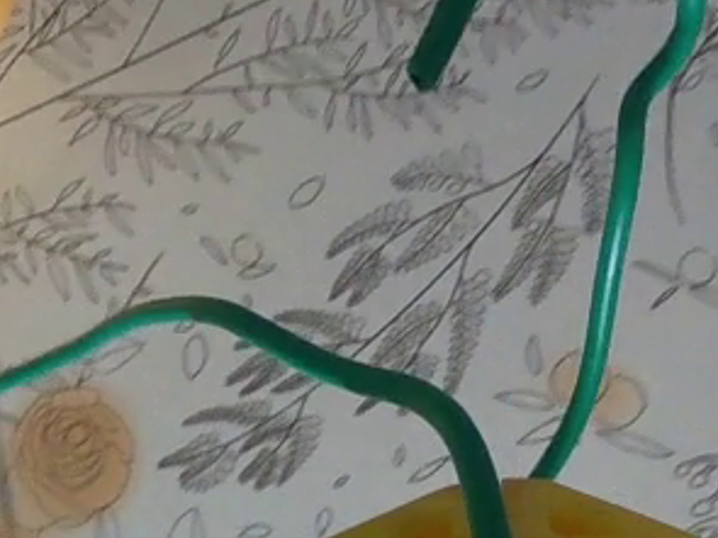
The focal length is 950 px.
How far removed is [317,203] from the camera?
18.1 centimetres

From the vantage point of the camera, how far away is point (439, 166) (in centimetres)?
17.3

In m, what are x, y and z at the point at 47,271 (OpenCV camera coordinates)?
(-0.062, 0.000, 0.201)

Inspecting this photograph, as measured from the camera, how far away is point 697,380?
16.5 centimetres

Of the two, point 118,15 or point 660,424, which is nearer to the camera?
point 660,424

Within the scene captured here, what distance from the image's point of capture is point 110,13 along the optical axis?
0.619ft

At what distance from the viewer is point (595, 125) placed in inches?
6.44

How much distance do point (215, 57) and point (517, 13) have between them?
0.192ft

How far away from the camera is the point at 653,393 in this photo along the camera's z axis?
6.58 inches

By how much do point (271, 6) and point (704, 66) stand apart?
81mm

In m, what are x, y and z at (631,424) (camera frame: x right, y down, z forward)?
(0.049, 0.028, 0.169)

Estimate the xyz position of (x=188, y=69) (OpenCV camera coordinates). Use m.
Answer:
(-0.032, -0.038, 0.185)

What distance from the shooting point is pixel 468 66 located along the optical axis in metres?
0.169

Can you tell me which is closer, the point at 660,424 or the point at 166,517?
the point at 660,424

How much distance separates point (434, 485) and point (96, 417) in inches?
2.75

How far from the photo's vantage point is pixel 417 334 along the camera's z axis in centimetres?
17.9

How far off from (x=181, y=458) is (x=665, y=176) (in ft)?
0.357

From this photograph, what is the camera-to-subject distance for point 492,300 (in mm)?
174
